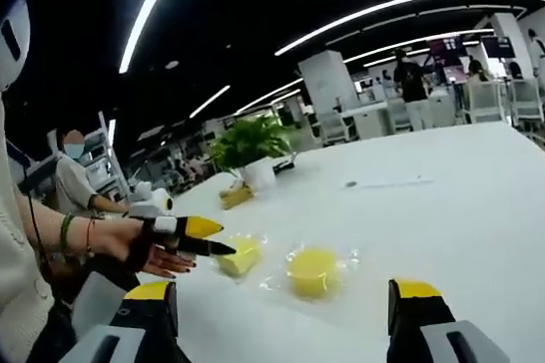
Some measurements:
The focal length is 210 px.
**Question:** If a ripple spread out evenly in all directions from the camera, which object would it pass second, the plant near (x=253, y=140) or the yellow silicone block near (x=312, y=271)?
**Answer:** The plant

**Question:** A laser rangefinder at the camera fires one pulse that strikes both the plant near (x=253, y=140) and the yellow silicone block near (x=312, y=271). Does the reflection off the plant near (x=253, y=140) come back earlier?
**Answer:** No

